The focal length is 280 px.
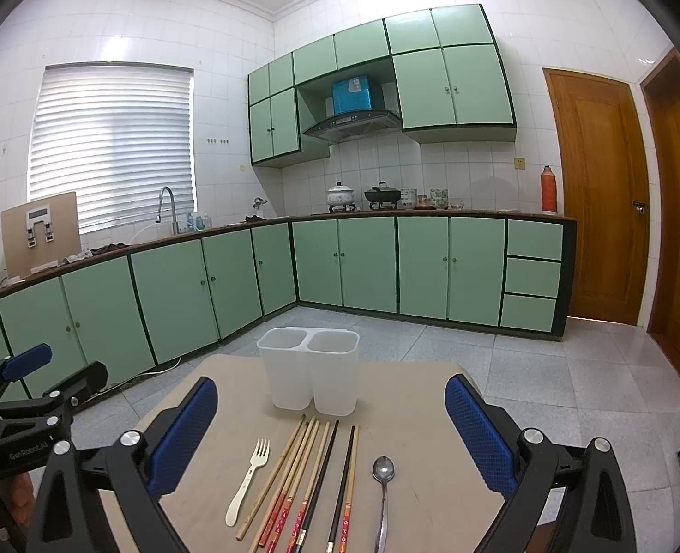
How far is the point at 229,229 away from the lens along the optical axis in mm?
1834

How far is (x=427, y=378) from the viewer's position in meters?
0.49

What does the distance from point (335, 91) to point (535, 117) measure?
5.500 ft

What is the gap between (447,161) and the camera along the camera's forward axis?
207.4 centimetres

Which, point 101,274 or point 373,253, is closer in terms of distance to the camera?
point 101,274

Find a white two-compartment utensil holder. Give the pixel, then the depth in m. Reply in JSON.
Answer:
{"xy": [310, 369], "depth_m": 0.399}

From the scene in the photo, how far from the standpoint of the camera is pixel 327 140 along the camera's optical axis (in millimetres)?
2532

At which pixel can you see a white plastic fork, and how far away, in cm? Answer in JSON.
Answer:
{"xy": [249, 480], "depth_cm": 28.0}

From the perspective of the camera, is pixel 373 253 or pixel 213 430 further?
pixel 373 253

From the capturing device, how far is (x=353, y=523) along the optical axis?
0.720 feet

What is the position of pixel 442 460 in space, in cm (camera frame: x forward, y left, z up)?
(29.8, -13.9, -23.9)

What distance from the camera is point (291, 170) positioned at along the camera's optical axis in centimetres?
292.9

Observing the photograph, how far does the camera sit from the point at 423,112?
1651 mm

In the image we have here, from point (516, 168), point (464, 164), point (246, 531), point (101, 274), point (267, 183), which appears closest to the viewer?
point (246, 531)

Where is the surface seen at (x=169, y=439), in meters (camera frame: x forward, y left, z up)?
(0.068, 0.055, -0.052)

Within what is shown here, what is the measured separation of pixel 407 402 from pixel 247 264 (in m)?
1.78

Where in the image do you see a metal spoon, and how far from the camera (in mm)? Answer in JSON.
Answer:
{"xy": [382, 503], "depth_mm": 244}

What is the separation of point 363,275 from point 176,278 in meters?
1.32

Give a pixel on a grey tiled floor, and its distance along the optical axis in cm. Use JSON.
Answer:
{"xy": [538, 365], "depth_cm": 124.0}

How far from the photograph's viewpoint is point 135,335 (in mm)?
1292

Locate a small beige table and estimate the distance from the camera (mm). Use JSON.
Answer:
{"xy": [423, 467], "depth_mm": 291}

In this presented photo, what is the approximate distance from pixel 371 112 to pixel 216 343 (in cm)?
201.5
